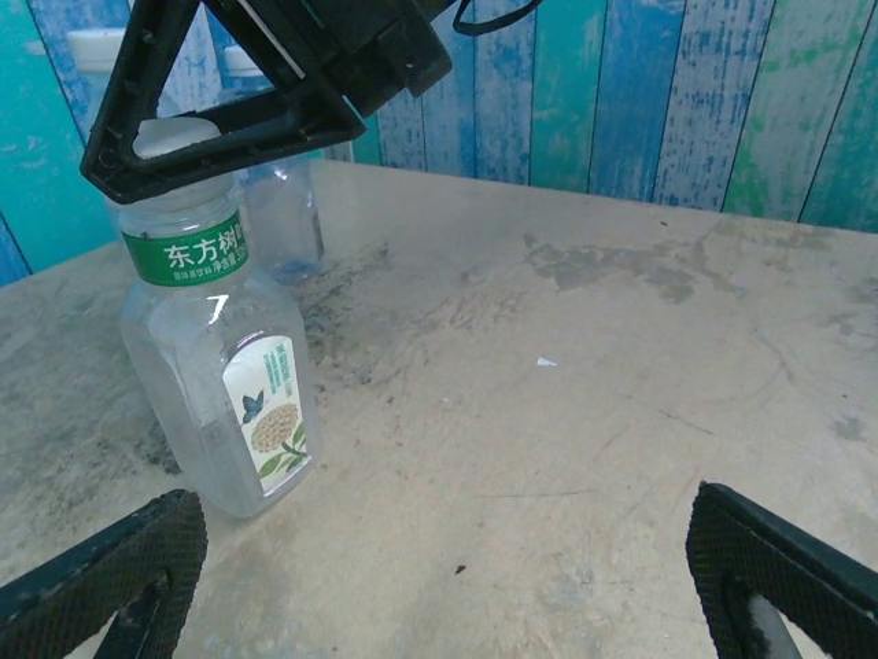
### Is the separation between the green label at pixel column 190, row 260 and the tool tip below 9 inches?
yep

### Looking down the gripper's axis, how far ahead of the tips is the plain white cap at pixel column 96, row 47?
0.229 metres

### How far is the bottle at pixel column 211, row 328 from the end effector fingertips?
0.136 metres

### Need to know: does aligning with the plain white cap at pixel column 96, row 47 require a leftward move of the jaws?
yep

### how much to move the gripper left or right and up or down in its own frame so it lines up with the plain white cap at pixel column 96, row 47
0.174 metres left, 0.078 metres up

